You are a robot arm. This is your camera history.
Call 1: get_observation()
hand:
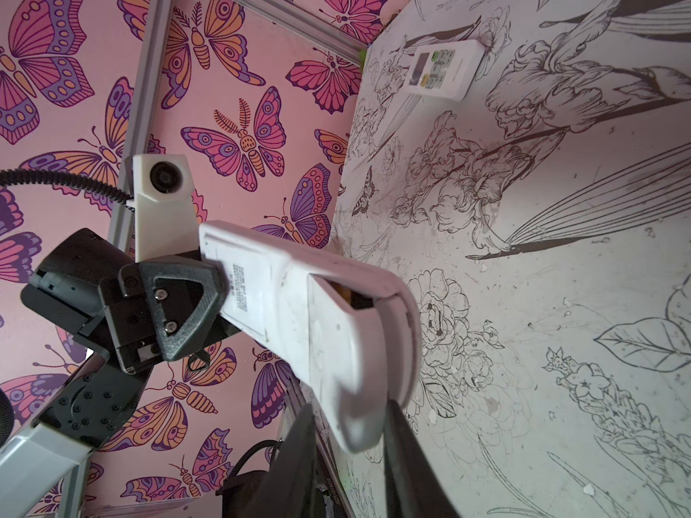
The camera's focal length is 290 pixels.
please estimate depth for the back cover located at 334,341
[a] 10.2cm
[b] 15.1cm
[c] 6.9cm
[a] 10.2cm
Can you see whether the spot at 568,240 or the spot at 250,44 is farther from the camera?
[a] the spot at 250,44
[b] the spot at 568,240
[a] the spot at 250,44
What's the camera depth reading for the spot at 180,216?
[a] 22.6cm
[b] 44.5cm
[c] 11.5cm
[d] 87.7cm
[a] 22.6cm
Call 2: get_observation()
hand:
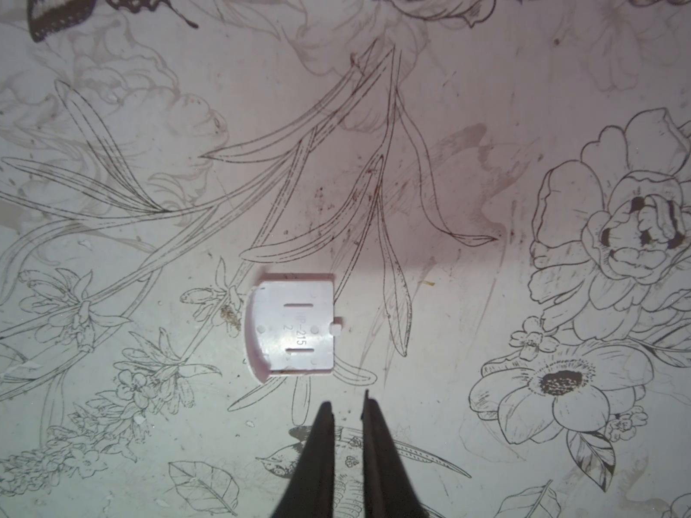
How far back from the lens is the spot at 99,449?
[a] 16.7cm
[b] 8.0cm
[a] 16.7cm
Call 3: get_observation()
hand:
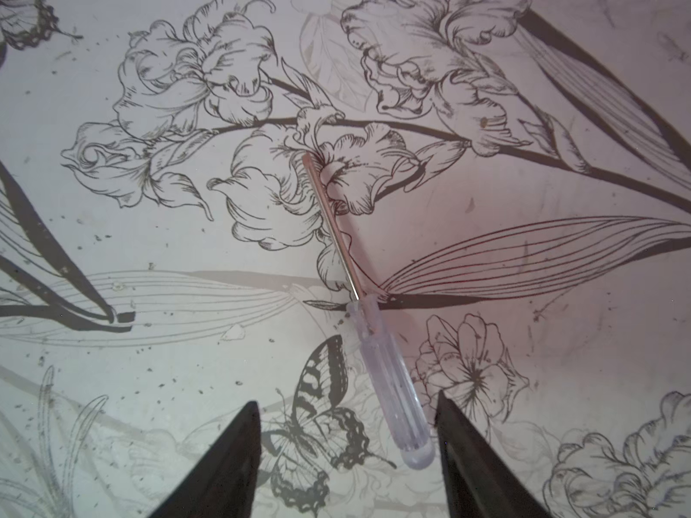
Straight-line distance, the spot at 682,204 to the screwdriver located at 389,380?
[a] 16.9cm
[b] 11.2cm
[a] 16.9cm
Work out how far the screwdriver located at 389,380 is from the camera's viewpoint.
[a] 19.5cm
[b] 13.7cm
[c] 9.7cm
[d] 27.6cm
[b] 13.7cm
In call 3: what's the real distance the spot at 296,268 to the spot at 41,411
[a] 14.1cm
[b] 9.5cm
[a] 14.1cm
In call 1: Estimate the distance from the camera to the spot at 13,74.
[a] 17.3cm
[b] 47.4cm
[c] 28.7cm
[b] 47.4cm
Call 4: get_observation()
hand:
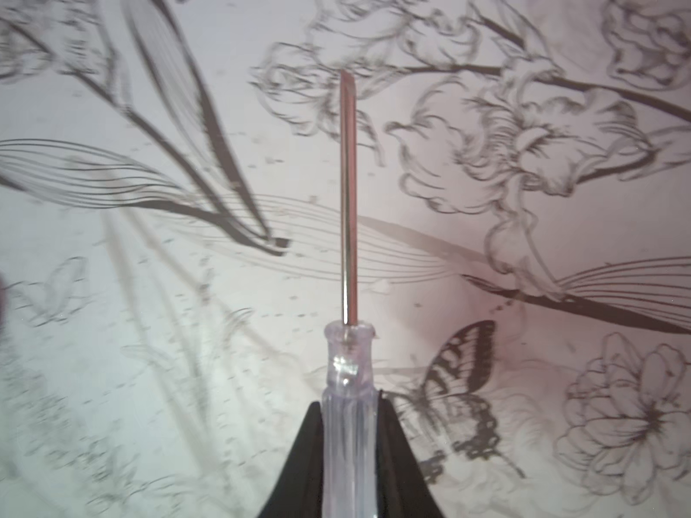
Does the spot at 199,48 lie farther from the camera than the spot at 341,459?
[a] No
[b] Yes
[b] Yes
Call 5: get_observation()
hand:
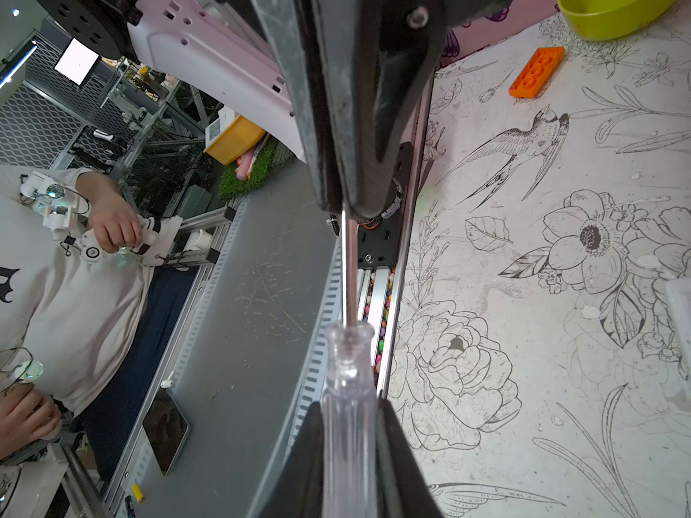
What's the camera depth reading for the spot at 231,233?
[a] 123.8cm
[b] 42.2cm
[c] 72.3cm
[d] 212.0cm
[c] 72.3cm
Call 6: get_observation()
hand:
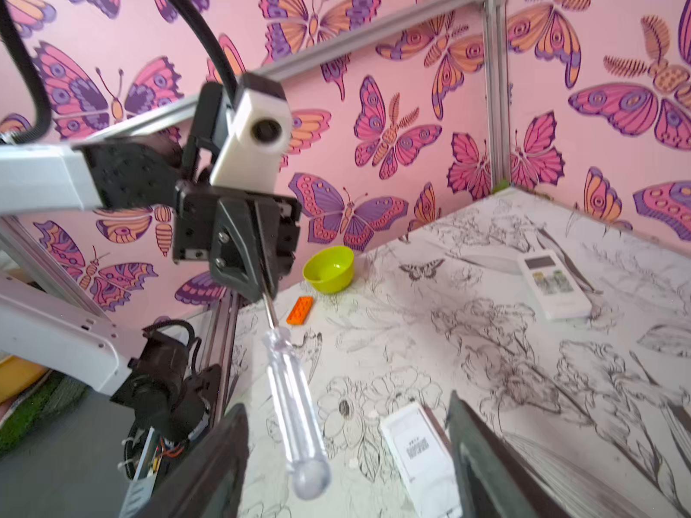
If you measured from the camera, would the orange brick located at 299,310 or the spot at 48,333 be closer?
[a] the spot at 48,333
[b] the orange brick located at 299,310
[a] the spot at 48,333
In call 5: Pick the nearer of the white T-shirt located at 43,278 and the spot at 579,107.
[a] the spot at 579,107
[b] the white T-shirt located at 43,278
[a] the spot at 579,107
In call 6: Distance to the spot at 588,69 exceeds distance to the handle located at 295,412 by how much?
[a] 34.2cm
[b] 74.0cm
[a] 34.2cm
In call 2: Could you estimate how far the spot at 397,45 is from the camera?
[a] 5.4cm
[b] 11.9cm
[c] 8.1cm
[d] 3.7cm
[b] 11.9cm
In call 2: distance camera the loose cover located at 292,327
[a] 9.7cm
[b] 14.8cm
[b] 14.8cm
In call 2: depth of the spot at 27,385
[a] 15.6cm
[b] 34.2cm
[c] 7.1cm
[a] 15.6cm
